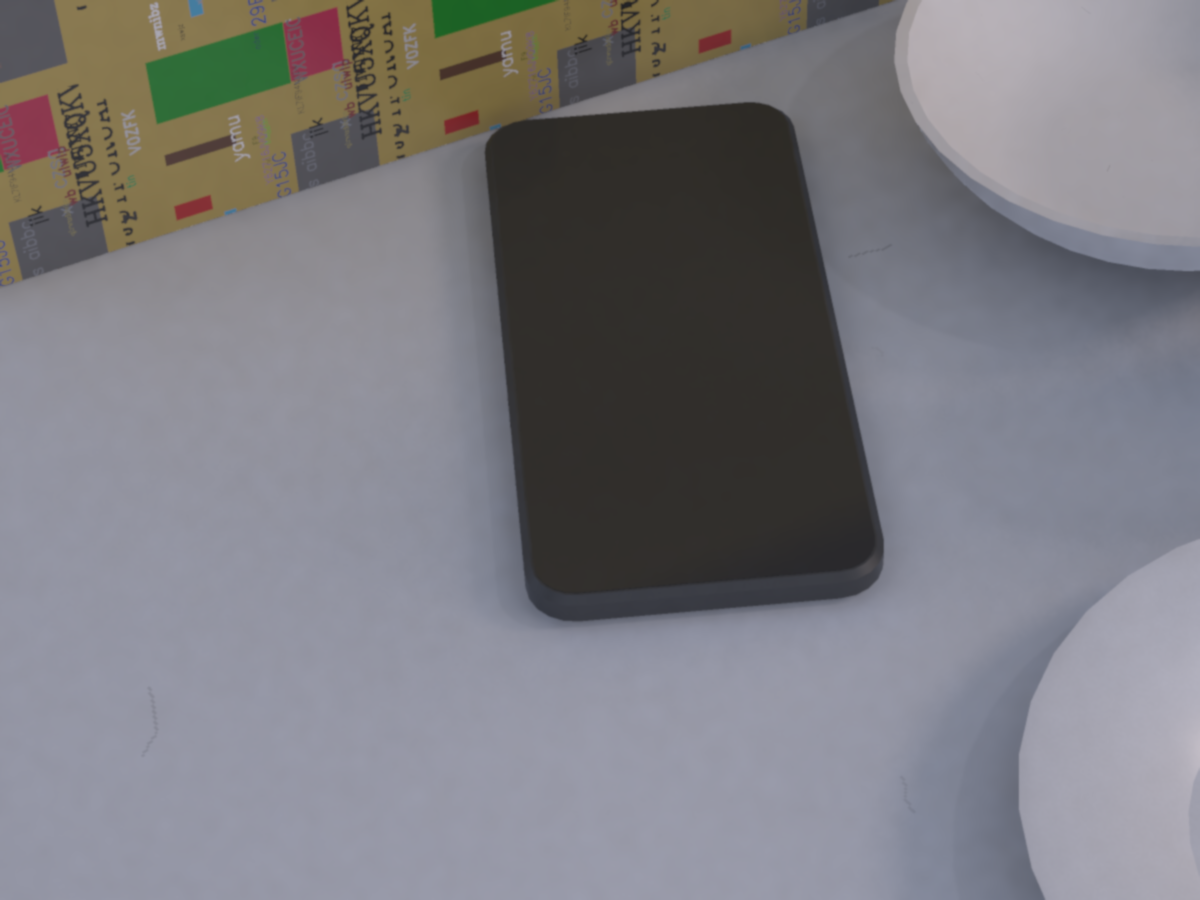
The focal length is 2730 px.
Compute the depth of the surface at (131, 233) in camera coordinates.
Approx. 640 mm.
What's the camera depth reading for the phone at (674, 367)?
Approx. 598 mm.
